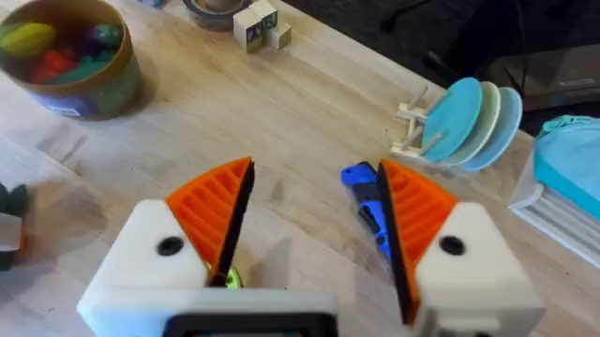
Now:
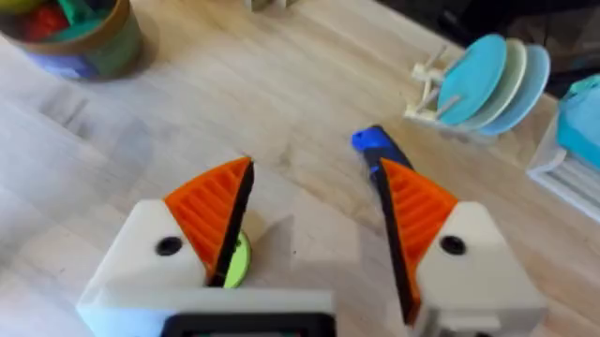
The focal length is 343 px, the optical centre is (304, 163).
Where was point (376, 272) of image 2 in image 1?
[366, 307]
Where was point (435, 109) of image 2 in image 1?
[419, 146]
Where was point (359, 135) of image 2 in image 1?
[348, 171]
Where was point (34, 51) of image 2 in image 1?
[37, 91]
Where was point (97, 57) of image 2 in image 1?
[97, 97]
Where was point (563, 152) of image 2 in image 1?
[541, 187]
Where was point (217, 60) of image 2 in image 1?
[212, 99]
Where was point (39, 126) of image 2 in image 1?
[37, 163]
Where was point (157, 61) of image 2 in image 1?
[155, 100]
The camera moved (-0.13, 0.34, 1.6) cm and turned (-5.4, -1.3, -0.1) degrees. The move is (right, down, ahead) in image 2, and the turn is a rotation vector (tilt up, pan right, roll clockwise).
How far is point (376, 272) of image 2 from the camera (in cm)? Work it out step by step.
Same point in image 1: (366, 307)
Lens distortion: small
Corrected for the turn = (366, 307) rotated by (5.4, 1.3, 0.1) degrees = (372, 271)
Parallax in x = 372 - 376 = -4 px, too small to triangulate
Depth by eye: about 40.1 cm
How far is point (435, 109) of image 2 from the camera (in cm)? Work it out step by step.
Same point in image 1: (419, 146)
Lens distortion: small
Corrected for the turn = (419, 146) rotated by (5.4, 1.3, 0.1) degrees = (429, 113)
Parallax in x = 429 - 435 = -6 px, too small to triangulate
Depth by eye: about 46.8 cm
